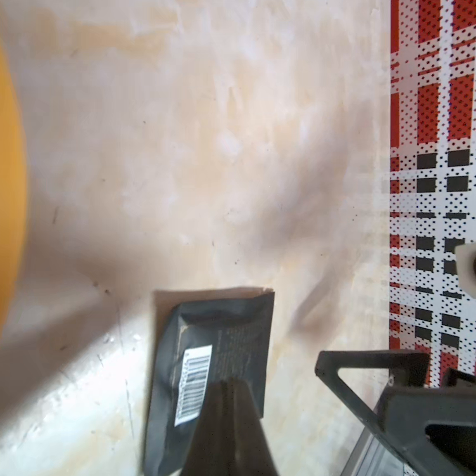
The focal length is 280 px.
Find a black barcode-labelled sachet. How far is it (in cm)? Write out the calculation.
Position in the image: (195, 370)
Opposite edges: (187, 421), (198, 347)
Apparent span = √((198 − 187)² + (421 − 347)²) = 75 px
True span ≈ 3.6 cm
Distance = focal length × true span / apparent span = 280 × 3.6 / 75 = 13.4 cm
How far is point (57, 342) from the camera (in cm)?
9.6
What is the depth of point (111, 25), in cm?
10.1
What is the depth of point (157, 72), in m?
0.115
